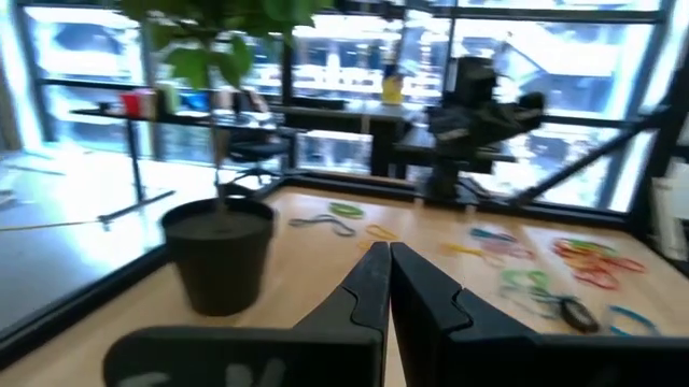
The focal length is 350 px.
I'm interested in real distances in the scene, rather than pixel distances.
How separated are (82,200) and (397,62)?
113.76 inches

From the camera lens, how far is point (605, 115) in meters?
2.686

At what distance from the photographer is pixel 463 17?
8.685ft

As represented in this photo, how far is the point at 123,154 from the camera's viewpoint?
3.746m

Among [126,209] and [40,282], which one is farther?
[126,209]

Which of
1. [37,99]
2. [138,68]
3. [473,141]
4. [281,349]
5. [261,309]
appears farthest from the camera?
[37,99]

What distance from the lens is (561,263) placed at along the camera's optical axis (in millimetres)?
534

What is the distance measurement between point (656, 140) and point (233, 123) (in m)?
2.255

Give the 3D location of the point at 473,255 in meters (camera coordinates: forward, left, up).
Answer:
(0.543, -0.196, -0.090)

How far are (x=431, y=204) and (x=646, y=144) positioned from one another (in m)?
0.416

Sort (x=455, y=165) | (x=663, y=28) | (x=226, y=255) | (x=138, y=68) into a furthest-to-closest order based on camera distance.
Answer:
(x=138, y=68)
(x=663, y=28)
(x=455, y=165)
(x=226, y=255)

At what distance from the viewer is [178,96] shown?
232.8cm

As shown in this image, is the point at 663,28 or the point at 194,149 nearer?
the point at 663,28

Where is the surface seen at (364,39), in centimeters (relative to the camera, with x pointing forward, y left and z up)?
(267.3, -12.8, 122.1)

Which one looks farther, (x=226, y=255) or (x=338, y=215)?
(x=338, y=215)

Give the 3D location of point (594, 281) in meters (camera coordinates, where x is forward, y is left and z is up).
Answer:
(0.490, -0.351, -0.119)

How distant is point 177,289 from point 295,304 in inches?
5.63

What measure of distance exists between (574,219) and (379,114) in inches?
25.10

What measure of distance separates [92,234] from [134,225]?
265mm

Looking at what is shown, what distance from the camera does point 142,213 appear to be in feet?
9.201

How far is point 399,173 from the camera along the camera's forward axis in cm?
114.3

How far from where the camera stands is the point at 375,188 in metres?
0.803

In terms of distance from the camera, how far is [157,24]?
29.2 centimetres
